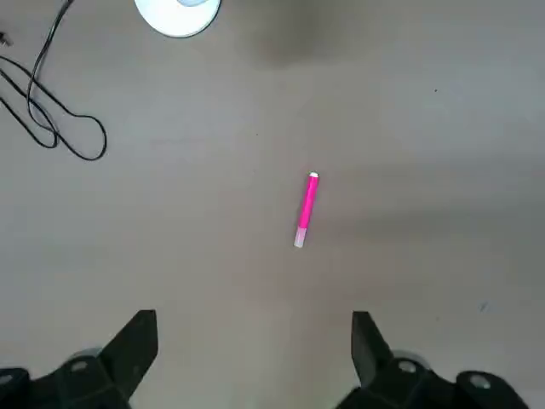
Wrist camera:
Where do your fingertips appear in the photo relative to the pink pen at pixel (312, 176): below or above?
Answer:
below
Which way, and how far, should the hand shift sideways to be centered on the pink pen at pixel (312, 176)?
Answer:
6.6 centimeters right
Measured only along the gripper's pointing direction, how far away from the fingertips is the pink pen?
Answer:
41.1 centimeters
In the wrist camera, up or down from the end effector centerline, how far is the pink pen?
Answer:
5.4 centimeters up
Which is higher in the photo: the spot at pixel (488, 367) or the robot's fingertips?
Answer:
the robot's fingertips
